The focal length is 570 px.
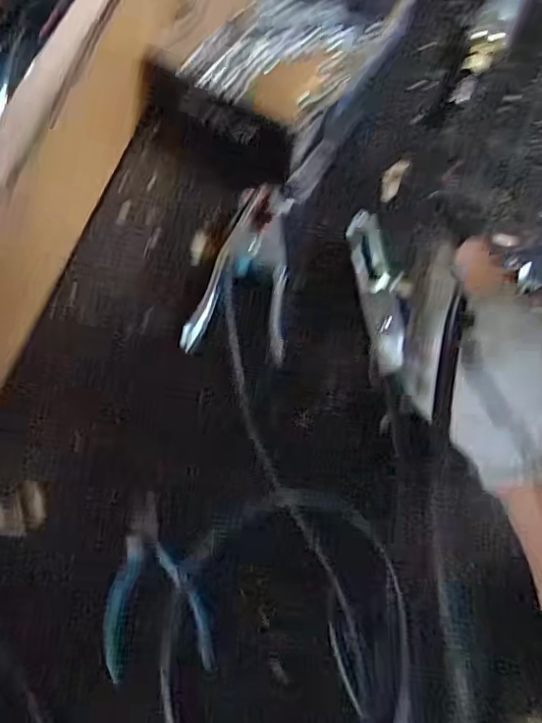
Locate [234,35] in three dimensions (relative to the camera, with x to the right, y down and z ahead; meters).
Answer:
(-0.038, -0.337, 0.594)

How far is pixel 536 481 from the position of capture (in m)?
0.33

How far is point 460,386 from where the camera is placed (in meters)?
0.32

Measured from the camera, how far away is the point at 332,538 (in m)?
0.44

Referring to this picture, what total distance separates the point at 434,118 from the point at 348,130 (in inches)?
3.58

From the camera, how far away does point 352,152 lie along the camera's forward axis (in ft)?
1.86

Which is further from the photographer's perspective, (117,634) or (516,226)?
(516,226)

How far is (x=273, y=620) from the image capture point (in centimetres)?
41.6

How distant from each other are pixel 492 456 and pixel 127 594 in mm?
268

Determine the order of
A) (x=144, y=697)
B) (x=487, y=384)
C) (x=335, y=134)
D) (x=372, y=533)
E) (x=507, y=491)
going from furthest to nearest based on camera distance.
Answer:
(x=335, y=134) > (x=372, y=533) > (x=144, y=697) > (x=507, y=491) > (x=487, y=384)

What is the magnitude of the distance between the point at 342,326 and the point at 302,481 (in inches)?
5.31

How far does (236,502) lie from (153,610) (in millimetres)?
95

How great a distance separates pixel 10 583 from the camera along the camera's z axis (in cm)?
41.7

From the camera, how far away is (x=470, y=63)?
0.59 m

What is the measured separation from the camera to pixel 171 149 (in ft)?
1.77

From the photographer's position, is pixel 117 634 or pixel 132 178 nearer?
pixel 117 634

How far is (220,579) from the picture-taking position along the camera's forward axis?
423 millimetres

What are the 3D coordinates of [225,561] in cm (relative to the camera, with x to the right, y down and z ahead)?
(-3.4, 14.8, 42.7)

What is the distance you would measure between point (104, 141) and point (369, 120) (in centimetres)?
26.2

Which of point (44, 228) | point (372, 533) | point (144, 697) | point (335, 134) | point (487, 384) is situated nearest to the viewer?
point (487, 384)

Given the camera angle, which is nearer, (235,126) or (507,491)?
(507,491)

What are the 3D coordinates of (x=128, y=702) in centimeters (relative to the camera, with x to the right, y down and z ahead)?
(-9.5, 22.7, 38.2)

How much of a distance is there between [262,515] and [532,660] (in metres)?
0.22
